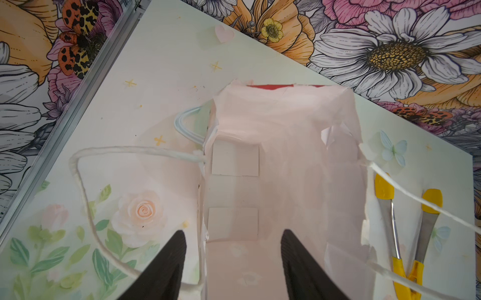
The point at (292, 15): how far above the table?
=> Its height is 3.6 inches.
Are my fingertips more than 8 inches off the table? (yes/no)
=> Yes.
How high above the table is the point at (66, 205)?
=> It's 0.0 inches up.
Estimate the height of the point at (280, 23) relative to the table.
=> It's 2.5 inches up.
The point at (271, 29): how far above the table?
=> Its height is 1.6 inches.
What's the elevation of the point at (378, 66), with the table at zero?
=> Its height is 3.4 inches.
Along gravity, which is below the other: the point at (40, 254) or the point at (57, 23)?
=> The point at (40, 254) is lower.
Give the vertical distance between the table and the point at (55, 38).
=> Its height is 2.3 inches.
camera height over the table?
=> The camera is at 14.8 inches.
